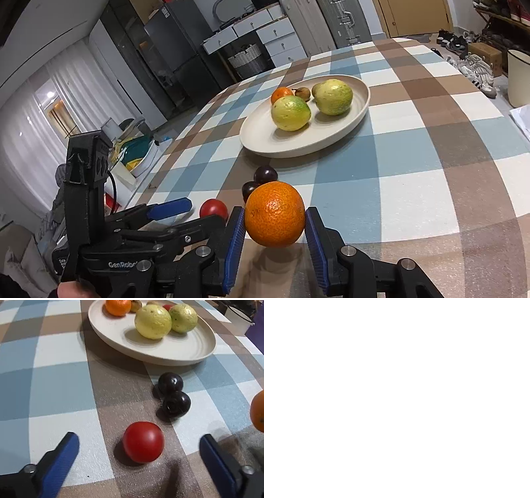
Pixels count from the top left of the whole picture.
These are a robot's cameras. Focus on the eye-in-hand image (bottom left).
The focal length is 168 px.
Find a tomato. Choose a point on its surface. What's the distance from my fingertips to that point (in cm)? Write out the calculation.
Where the fingertips would meet: at (138, 432), depth: about 13.1 cm
Tomato: at (143, 445), depth: about 11.8 cm
Ahead = object depth - fingertip depth = 11.8 - 13.1 = -1.3 cm
Right of the fingertips: about 0.4 cm
Down from the fingertips: about 0.7 cm
Total distance = sqrt(ahead^2 + right^2 + down^2) = sqrt((-1.3)^2 + 0.4^2 + 0.7^2) = 1.5 cm
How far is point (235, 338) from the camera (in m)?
0.351
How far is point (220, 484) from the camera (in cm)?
7.2
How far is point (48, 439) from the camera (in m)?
0.127
